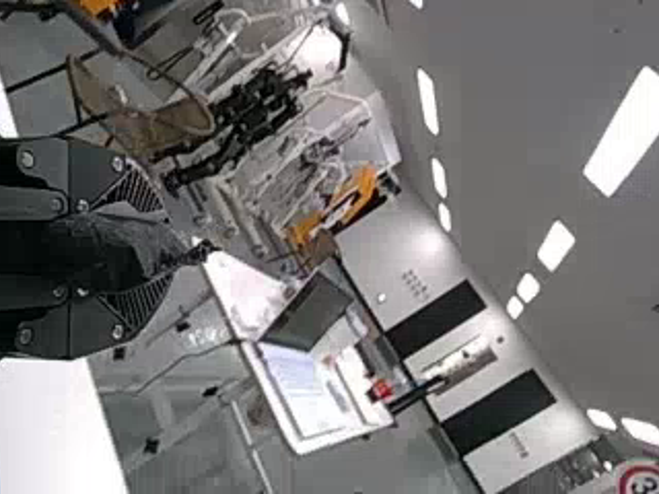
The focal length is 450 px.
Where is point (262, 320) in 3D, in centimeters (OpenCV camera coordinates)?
(-18.7, 20.3, 123.6)

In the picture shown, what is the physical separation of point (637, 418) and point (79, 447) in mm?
7225

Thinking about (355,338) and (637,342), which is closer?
(355,338)

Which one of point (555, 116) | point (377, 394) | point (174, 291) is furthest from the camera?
point (555, 116)

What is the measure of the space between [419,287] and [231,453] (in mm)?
7073

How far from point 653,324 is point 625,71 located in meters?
2.50

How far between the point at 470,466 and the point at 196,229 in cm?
779.8

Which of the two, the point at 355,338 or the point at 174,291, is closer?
the point at 355,338

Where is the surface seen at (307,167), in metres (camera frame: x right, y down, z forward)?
(-0.210, -0.754, 4.245)

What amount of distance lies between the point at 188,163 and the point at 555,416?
26.984 feet

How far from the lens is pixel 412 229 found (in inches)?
345.66

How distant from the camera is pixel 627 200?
3.28 m

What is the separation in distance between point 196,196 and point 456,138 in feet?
11.88

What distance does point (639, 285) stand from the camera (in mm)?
3856

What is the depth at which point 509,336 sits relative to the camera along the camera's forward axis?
29.143ft

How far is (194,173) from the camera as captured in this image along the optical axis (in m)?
3.28

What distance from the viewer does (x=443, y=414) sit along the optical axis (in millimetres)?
8954

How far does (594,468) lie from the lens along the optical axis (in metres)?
8.21

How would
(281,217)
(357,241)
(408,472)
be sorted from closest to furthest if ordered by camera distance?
(408,472) < (281,217) < (357,241)

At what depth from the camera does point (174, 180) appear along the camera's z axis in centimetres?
327.9

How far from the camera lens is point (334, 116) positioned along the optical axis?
20.385 feet

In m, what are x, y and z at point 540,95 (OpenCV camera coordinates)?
(1.623, -1.170, 3.490)

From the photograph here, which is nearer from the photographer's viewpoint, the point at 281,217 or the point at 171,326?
the point at 171,326
